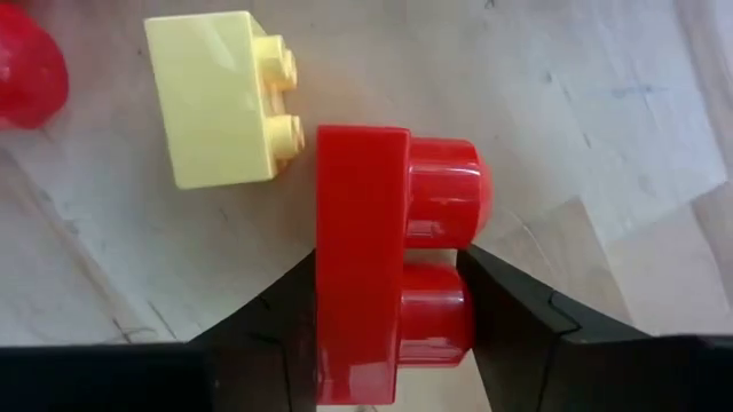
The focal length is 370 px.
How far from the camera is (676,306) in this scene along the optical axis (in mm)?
122

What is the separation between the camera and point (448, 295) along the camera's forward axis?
8.8cm

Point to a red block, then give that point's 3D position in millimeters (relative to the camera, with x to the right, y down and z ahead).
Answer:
(378,275), at (3, 15, 79)

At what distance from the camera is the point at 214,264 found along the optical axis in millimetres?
110

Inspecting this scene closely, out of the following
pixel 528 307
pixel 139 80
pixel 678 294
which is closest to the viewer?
pixel 528 307

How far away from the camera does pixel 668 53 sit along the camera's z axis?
0.343 feet

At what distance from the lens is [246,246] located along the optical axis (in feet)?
0.359

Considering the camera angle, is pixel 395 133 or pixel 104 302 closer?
pixel 395 133

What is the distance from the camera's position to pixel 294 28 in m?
0.098

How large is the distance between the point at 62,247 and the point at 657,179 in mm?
177

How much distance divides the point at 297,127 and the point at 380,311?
4.6 cm

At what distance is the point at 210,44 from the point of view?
6.8cm

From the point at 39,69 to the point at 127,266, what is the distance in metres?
0.055

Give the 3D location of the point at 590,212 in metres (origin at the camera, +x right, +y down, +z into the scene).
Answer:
(0.069, 0.003, 0.114)

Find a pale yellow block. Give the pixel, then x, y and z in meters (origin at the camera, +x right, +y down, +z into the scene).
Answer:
[223, 97], at (-0.027, -0.020, 0.071)

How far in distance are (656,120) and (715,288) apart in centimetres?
6.1

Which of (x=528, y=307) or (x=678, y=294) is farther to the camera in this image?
(x=678, y=294)

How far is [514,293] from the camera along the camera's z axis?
0.074 meters

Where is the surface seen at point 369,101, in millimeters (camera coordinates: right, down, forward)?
(1, -28, 103)
